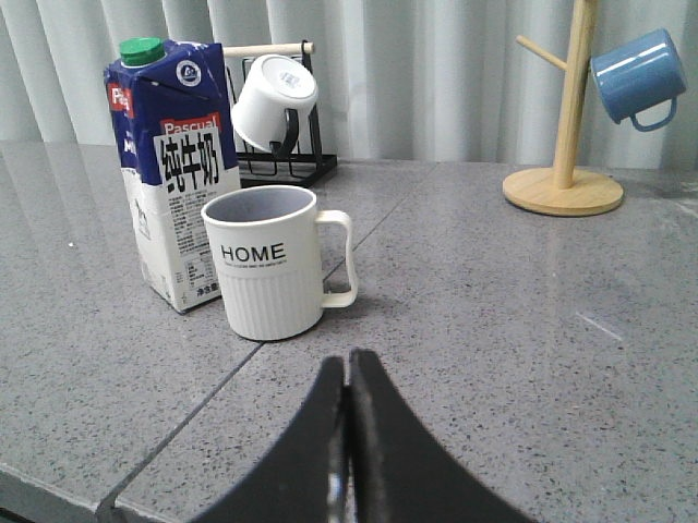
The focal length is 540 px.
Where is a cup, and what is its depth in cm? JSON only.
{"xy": [260, 228], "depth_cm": 35.5}
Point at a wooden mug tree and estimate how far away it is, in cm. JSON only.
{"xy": [561, 190], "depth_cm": 60.3}
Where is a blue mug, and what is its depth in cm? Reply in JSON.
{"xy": [638, 75], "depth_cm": 52.4}
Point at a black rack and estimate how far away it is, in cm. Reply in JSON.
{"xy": [301, 168], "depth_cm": 77.6}
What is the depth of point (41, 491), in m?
0.291
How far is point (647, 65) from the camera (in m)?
0.518
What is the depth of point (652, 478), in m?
0.268
